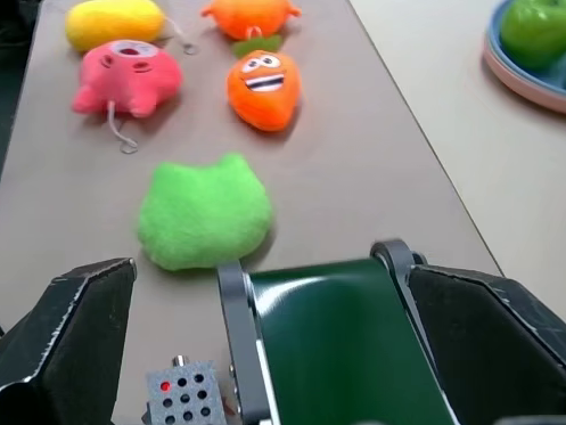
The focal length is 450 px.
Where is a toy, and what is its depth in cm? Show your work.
Pixel: (114, 24)
Endpoints: (65, 30), (163, 13)
Size in the image = √((163 - 65)² + (30 - 13)²) = 99 px
Physical size ≈ 10.7 cm
Distance = focal length · physical size / size in the image = 450 · 10.7 / 99 = 48.6 cm
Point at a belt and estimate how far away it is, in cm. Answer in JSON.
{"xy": [338, 353], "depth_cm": 22.6}
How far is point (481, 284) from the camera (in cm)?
7.6
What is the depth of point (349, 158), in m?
0.400
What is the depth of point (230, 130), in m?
0.420
